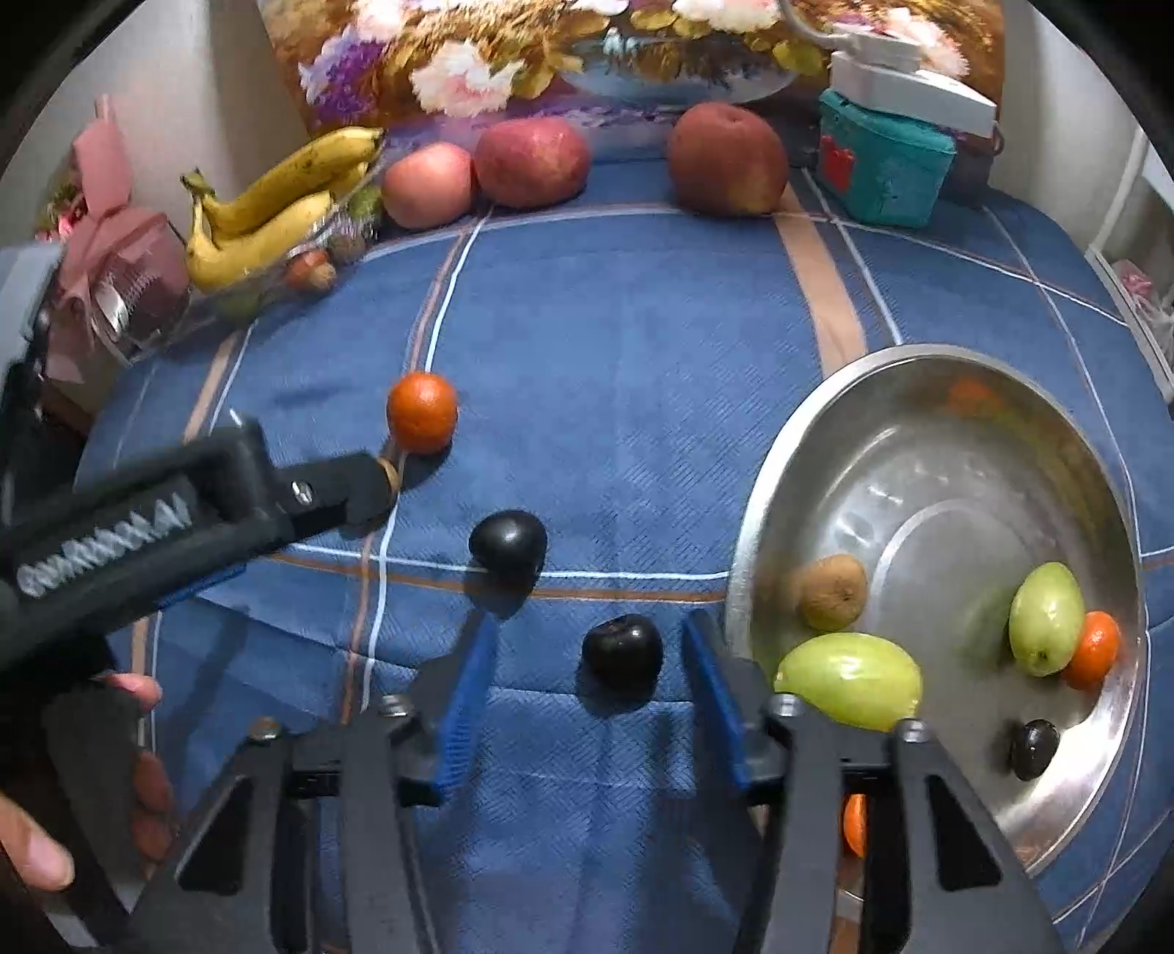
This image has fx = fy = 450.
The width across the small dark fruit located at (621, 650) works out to 2.6 centimeters.
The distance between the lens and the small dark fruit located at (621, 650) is 13.5 centimeters.
